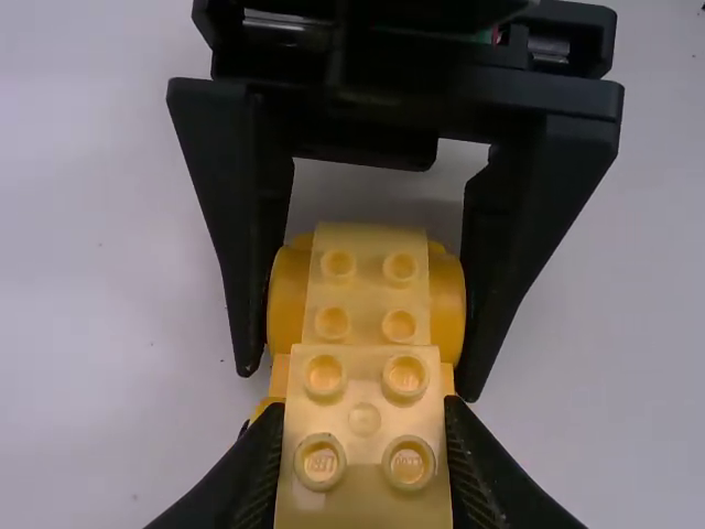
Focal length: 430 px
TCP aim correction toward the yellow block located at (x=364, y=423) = 0.000 m left, 0.010 m up.
